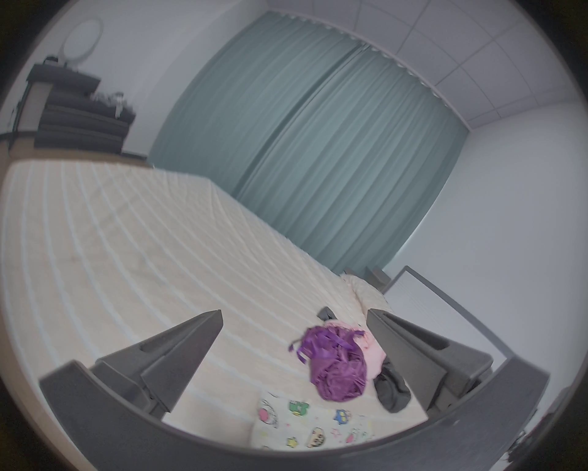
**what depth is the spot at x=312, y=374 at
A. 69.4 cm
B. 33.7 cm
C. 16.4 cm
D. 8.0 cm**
B. 33.7 cm

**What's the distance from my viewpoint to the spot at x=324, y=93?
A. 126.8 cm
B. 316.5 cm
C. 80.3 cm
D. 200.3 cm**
A. 126.8 cm

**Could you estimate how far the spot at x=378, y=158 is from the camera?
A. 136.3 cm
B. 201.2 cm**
A. 136.3 cm

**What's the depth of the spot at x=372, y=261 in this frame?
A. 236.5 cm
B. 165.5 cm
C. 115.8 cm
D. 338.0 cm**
B. 165.5 cm

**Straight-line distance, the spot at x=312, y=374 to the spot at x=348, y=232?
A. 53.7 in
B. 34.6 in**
A. 53.7 in

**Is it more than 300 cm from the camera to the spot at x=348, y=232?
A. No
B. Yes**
A. No

